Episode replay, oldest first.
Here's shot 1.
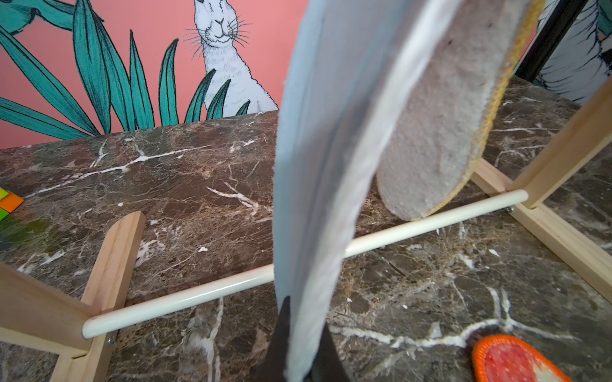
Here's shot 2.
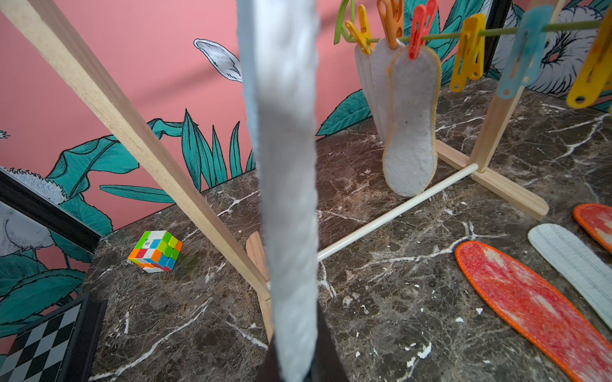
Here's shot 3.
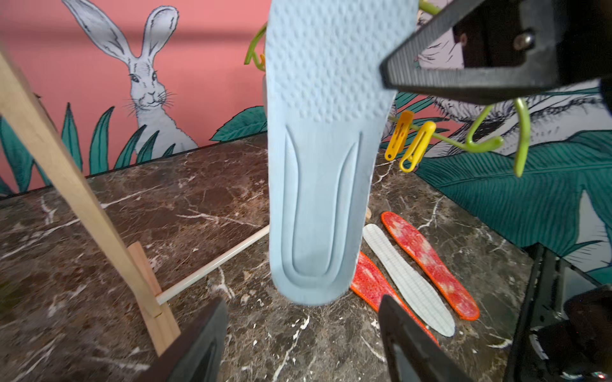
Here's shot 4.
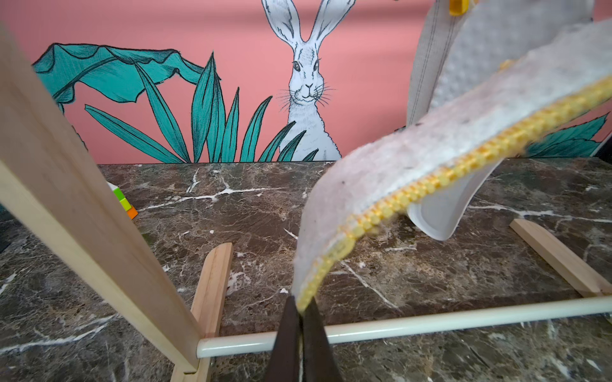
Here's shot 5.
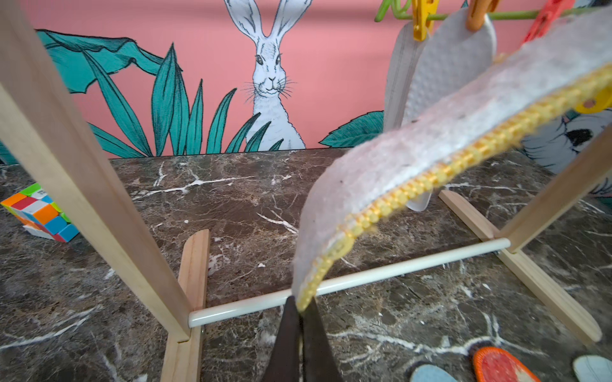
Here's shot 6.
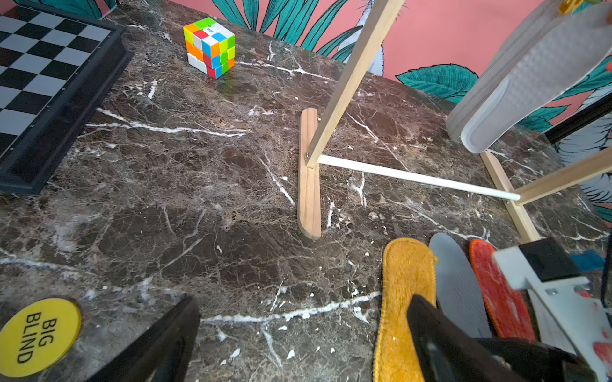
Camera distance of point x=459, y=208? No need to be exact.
0.38 metres
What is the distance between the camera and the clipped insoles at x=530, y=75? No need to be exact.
0.30 metres
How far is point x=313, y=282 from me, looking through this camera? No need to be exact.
0.25 metres
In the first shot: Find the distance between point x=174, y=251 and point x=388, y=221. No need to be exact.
0.23 metres
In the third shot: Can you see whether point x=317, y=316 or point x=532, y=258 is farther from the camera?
point x=532, y=258
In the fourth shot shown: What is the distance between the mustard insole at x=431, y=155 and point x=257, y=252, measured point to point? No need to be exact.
0.26 metres
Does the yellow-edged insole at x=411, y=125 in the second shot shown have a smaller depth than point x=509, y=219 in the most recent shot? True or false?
true
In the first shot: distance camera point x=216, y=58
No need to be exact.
0.37 metres
